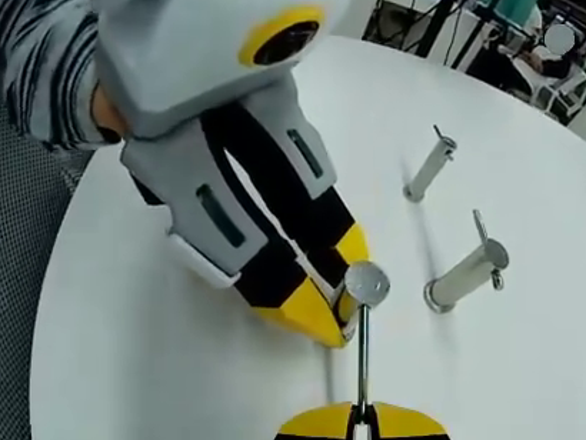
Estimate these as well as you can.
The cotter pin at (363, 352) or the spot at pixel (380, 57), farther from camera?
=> The spot at pixel (380, 57) is further away.
